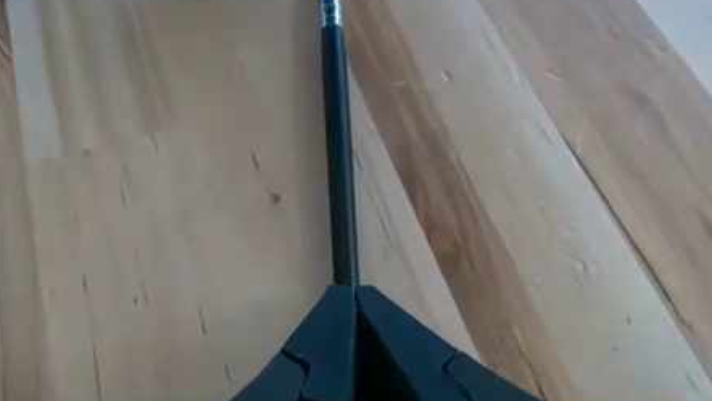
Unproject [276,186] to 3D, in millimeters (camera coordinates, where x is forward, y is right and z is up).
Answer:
(118, -18, 3)

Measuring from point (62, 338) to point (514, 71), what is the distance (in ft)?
0.401

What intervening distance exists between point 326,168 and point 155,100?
46mm

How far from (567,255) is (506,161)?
0.025 meters

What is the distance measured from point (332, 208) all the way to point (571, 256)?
5.3cm

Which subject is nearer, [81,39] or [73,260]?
[73,260]

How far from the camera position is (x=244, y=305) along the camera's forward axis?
4.20 inches

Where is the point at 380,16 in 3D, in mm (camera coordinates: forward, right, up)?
(141, 6, 49)

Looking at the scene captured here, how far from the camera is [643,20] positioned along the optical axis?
147 millimetres

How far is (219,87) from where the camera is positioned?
128 millimetres

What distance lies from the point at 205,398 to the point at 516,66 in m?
0.108

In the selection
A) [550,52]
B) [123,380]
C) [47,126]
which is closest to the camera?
[123,380]

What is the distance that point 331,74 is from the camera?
0.419 ft

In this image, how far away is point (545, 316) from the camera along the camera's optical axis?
0.366 feet

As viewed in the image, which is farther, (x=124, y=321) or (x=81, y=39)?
(x=81, y=39)

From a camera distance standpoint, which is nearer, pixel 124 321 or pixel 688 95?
pixel 124 321

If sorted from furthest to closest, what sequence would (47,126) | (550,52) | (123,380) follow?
(550,52) → (47,126) → (123,380)

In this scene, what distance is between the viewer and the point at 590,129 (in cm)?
13.2

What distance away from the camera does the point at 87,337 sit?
0.101m

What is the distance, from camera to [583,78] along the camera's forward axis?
0.138 m

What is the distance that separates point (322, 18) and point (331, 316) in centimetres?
8.2

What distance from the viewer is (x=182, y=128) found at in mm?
123

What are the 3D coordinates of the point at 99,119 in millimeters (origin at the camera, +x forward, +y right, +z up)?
(122, -62, 19)
